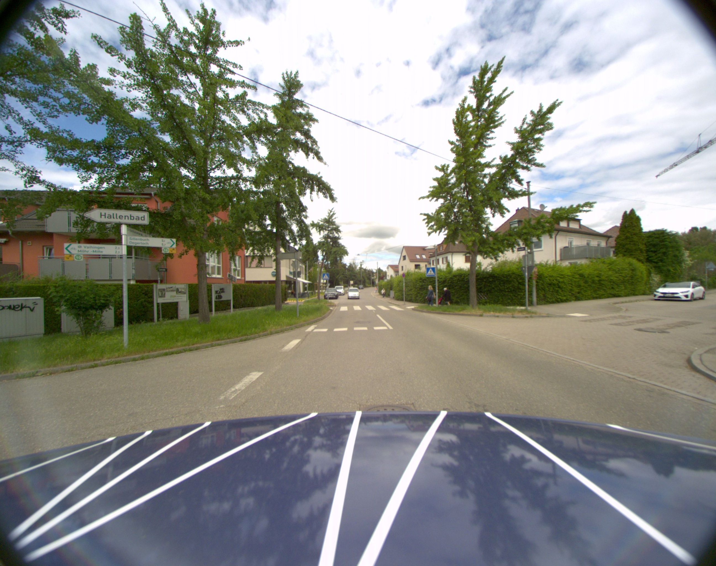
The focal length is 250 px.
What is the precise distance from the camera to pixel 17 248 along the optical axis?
17.2 metres

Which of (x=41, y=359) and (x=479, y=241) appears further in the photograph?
(x=479, y=241)

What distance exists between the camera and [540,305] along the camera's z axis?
17247 mm

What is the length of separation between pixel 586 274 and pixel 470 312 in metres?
12.5

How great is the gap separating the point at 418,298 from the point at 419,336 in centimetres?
1473

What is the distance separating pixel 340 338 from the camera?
836 centimetres

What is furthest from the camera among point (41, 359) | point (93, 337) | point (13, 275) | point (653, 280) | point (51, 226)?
point (653, 280)

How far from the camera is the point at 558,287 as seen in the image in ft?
59.3

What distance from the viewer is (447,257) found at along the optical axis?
47.2 meters

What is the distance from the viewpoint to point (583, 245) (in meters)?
30.0

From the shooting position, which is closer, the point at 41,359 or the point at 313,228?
the point at 41,359

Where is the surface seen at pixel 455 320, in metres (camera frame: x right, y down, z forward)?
(4.86, 1.74, 12.71)

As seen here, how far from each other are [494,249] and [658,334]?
7049 millimetres

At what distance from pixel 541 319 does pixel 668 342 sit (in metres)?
4.73

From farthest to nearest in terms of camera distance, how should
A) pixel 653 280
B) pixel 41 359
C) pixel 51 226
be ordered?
pixel 653 280 > pixel 51 226 > pixel 41 359

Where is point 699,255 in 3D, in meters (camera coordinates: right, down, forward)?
(43.65, -3.90, 32.25)

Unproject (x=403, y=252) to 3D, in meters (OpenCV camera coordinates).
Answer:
(12.71, -9.49, 72.33)

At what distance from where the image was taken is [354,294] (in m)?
35.1

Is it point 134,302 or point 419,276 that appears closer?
point 134,302

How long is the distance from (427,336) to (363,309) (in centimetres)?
1070

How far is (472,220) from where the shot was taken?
43.6 ft

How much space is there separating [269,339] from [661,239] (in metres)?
38.9

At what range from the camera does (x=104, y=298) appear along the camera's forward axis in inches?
297
